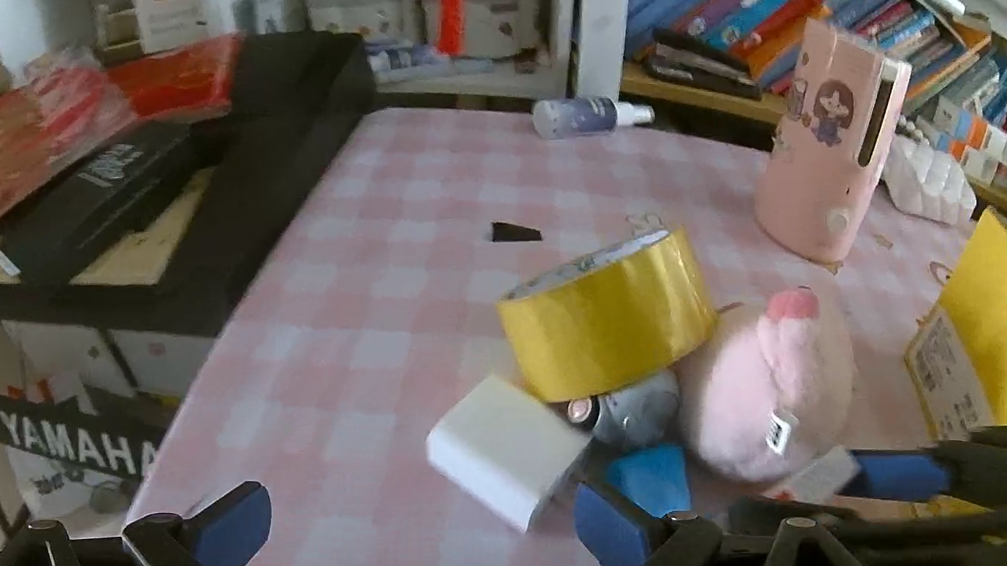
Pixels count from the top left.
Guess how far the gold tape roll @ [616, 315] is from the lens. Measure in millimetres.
186 millimetres
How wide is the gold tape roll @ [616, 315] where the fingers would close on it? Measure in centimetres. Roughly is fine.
5 centimetres
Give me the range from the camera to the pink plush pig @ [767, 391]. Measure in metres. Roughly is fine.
0.16 metres
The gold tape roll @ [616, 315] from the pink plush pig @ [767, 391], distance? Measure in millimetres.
62 millimetres
